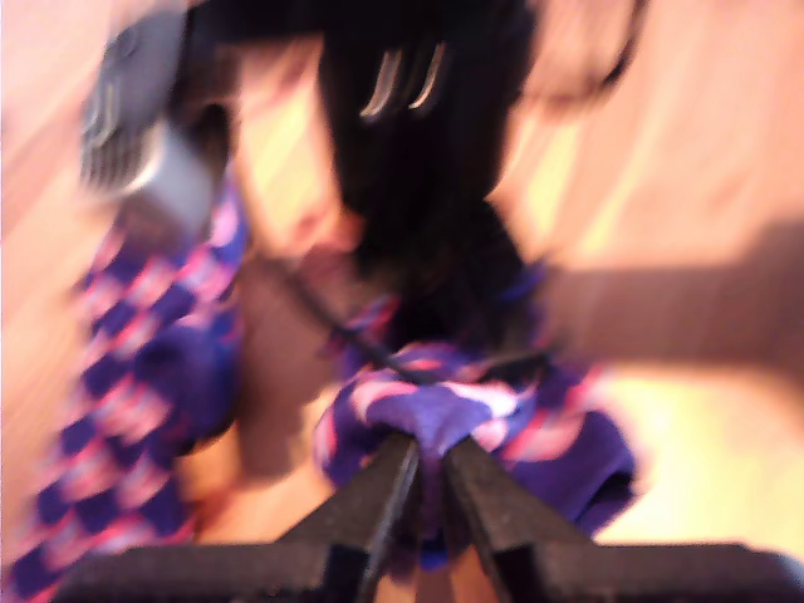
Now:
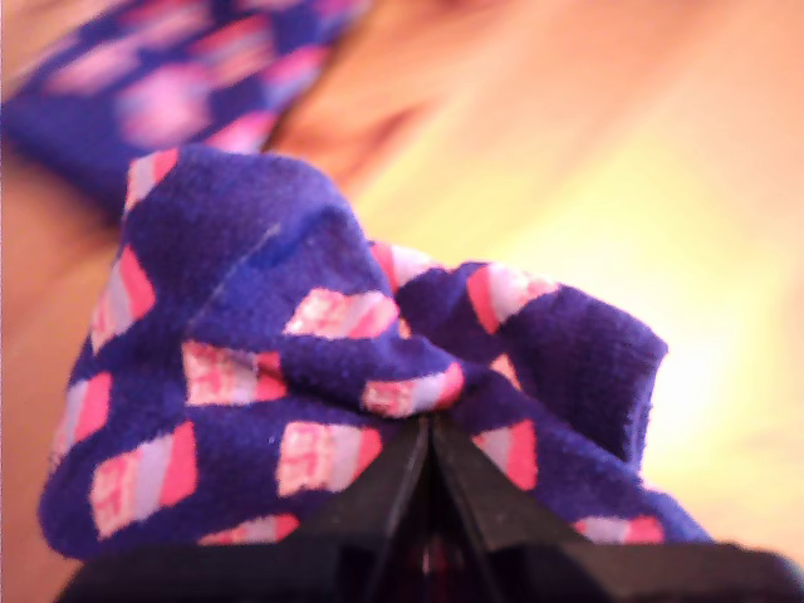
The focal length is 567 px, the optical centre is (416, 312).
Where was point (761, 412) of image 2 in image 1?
out of view
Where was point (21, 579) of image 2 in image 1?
out of view
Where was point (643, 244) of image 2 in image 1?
out of view
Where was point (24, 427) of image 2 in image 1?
out of view
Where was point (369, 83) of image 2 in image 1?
out of view
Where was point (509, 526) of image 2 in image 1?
on the gripper
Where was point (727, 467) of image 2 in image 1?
out of view
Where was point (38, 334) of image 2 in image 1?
out of view
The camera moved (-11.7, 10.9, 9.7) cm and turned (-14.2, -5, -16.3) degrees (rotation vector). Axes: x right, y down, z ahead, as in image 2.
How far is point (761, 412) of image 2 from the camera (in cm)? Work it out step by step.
In image 1: out of view, so can't triangulate
Depth by eye ~ 12.5 cm
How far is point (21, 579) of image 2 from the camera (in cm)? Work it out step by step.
In image 1: out of view, so can't triangulate
Depth by eye ~ 13.9 cm
